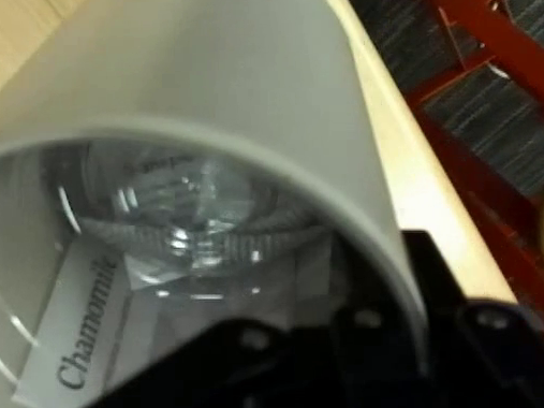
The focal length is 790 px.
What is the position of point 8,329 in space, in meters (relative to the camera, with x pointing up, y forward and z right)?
(-0.029, 0.179, -0.061)

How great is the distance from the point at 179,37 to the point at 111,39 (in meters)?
0.013

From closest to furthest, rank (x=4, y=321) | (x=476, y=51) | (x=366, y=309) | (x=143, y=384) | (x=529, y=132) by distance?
(x=143, y=384)
(x=366, y=309)
(x=4, y=321)
(x=476, y=51)
(x=529, y=132)

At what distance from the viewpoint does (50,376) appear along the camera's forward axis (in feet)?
0.600

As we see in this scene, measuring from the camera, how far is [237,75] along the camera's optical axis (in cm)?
14.0

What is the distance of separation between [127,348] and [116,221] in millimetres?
37

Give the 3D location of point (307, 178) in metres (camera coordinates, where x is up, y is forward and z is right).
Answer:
(0.004, 0.122, 0.005)

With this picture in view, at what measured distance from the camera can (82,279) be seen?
0.205 m

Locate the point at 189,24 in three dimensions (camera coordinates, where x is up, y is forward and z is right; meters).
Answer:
(0.036, 0.157, -0.017)

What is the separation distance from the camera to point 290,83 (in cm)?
14.9

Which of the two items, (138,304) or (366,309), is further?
(138,304)

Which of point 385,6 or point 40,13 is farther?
point 385,6

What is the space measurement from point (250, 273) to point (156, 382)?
111mm

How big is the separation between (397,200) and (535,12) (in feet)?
4.024

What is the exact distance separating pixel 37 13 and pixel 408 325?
216 mm

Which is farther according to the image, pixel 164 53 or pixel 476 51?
pixel 476 51

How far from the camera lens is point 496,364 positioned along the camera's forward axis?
114 millimetres

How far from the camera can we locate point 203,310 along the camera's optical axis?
0.703 ft

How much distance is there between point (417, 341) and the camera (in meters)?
0.128

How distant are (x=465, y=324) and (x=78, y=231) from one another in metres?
0.121

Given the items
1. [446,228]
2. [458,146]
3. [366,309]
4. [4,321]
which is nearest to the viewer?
[366,309]

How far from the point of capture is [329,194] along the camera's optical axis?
0.405 ft

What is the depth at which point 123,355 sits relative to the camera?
0.198m
